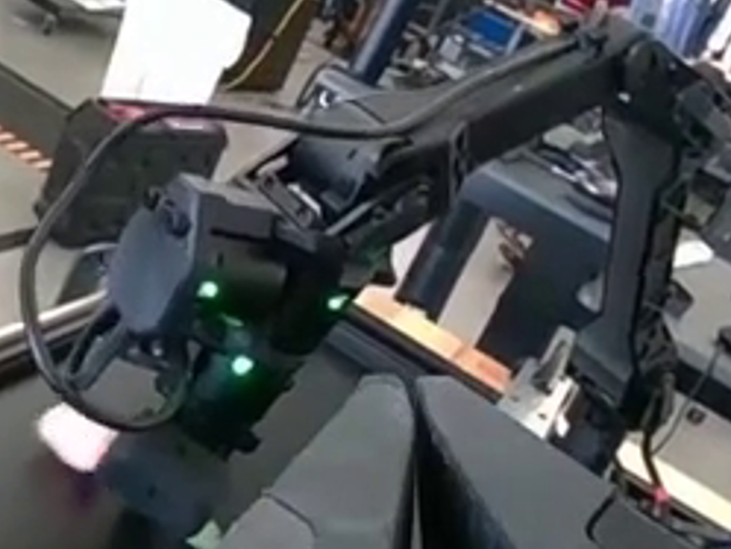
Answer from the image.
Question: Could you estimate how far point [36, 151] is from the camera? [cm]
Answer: Approximately 322 cm.

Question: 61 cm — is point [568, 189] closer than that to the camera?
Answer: no

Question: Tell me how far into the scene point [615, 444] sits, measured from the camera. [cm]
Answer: About 84 cm.

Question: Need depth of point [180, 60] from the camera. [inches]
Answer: Its depth is about 129 in.

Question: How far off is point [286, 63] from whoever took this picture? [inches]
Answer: 198 in, roughly.

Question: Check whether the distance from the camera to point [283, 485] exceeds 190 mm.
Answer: no

